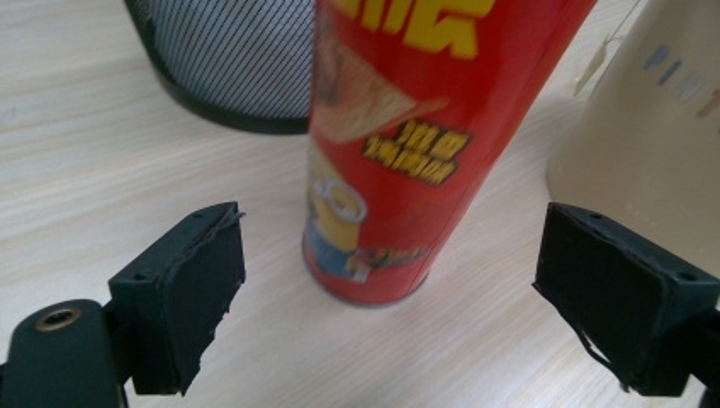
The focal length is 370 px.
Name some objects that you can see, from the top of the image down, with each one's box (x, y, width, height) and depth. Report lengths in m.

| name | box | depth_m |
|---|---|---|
| red chip canister | [302, 0, 292, 304] | 0.088 |
| black mesh basket | [126, 0, 186, 134] | 0.200 |
| beige cup | [547, 0, 173, 277] | 0.180 |

